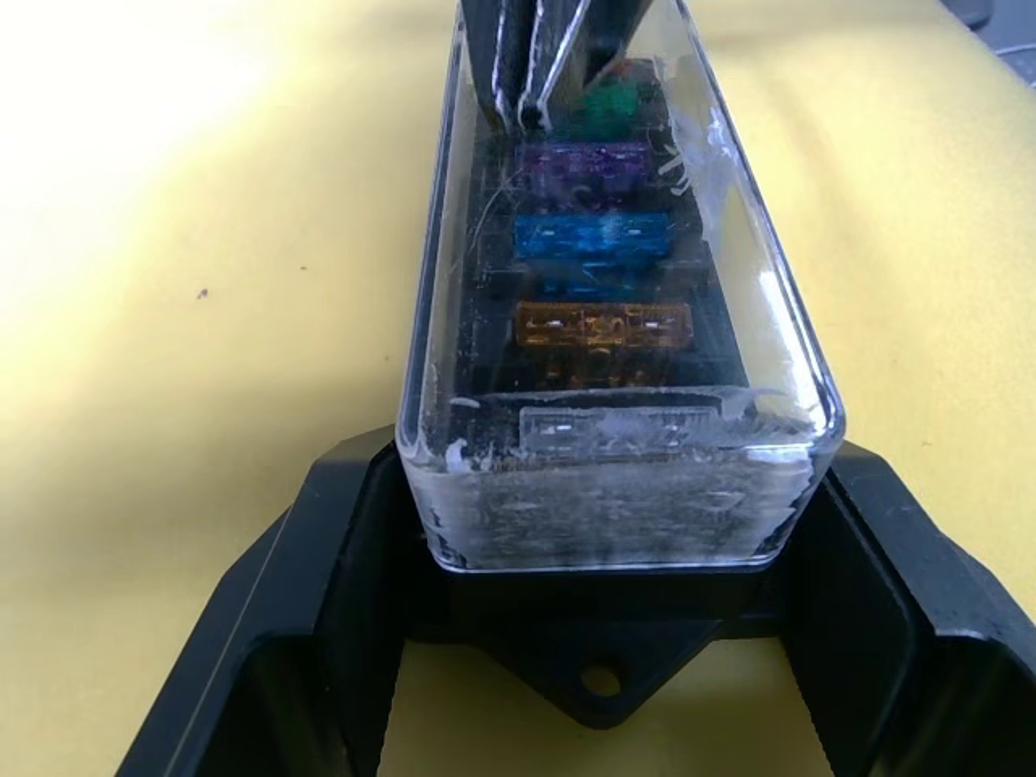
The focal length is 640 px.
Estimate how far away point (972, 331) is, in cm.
12.1
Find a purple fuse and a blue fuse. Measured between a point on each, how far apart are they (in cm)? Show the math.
Purple fuse: at (559, 169), depth ≈ 8.7 cm
Blue fuse: at (635, 235), depth ≈ 7.9 cm
Difference in the image plane ≈ 1.4 cm
Depth difference = 8.7 − 7.9 = 0.8 cm
Distance = √(difference in the image plane² + depth difference²) = √(1.4² + 0.8²) = 1.6 cm
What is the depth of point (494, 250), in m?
0.08
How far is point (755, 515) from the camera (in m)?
0.06
